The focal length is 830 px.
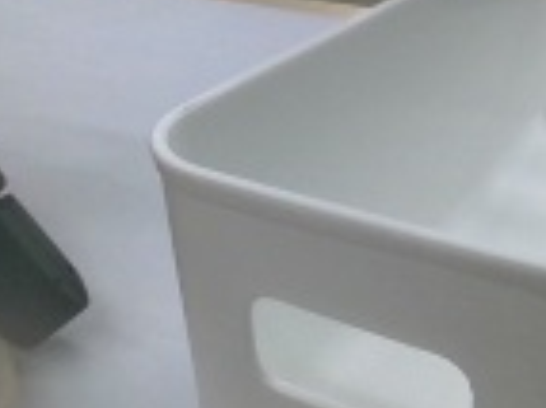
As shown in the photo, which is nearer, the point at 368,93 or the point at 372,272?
the point at 372,272

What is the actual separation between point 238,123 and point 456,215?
14.7cm

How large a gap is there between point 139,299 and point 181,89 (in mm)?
189

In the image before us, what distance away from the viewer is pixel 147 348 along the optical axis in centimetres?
25.0

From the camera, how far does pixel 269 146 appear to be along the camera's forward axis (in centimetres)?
18.9

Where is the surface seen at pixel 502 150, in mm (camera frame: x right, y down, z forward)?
(95, -22, 341)

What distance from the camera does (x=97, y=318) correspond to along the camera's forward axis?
10.39 inches

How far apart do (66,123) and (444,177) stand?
7.71 inches

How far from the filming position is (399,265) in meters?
0.122

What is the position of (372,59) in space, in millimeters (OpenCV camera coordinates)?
(27, -39, 222)

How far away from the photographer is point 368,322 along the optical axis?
0.131 meters

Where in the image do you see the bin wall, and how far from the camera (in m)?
(383,329), 0.130 m

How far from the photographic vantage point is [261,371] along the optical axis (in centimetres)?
15.4

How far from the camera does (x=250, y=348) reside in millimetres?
153

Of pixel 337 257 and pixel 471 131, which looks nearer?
pixel 337 257

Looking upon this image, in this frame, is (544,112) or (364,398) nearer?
(364,398)

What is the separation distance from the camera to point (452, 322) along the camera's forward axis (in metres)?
0.122

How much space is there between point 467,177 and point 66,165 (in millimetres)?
170
